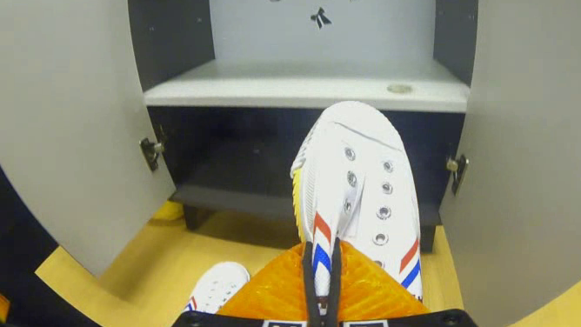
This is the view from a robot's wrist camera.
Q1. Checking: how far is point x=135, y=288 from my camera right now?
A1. 39.1 cm or so.

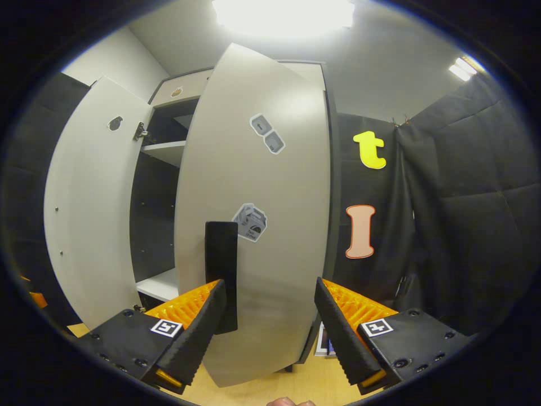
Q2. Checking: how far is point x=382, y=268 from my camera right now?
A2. 73.5 cm or so.

